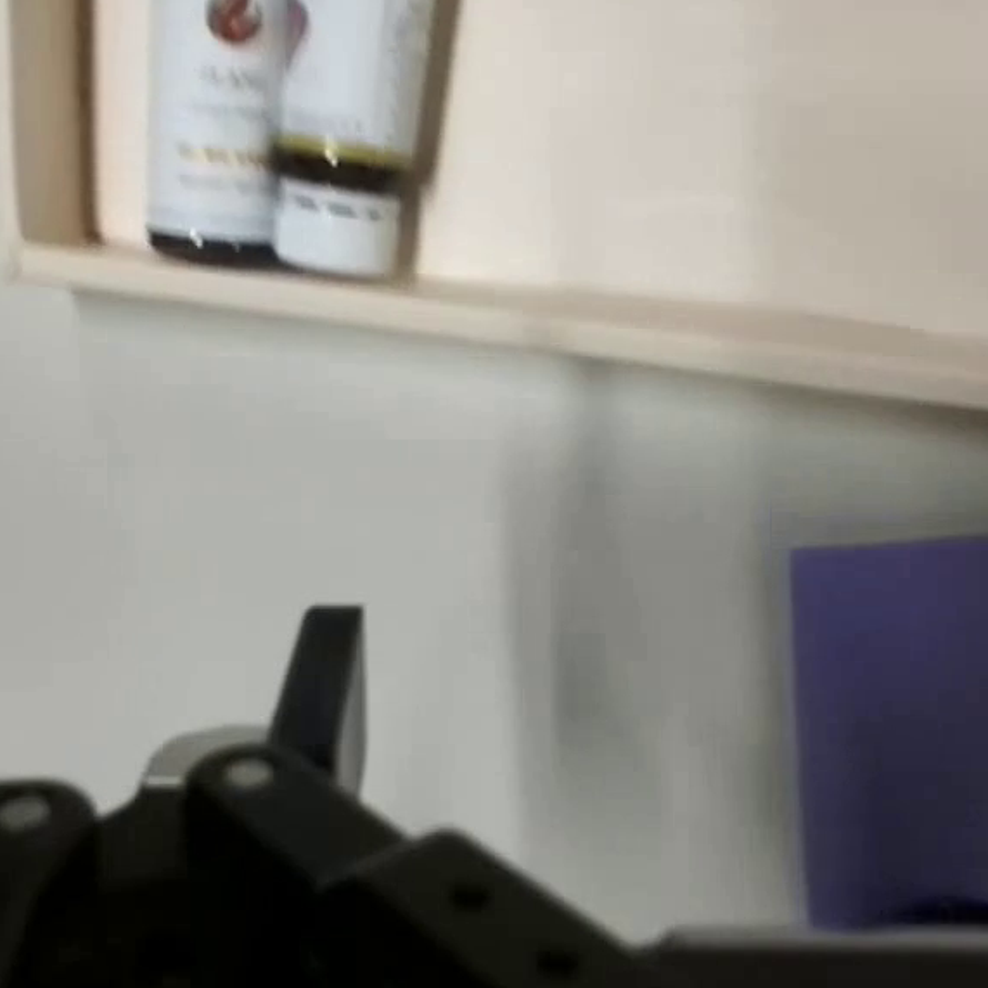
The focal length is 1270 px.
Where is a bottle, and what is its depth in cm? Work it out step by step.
Location: (201, 56)
Opposite edges: (151, 72), (283, 76)
Size in pixels = √((283 - 151)² + (76 - 72)²) = 132 px
Real size ≈ 2.3 cm
Depth = focal length · real size / size in pixels = 1270 · 2.3 / 132 = 22.1 cm
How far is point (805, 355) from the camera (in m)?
0.227
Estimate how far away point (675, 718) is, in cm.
26.1
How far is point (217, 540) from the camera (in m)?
0.267
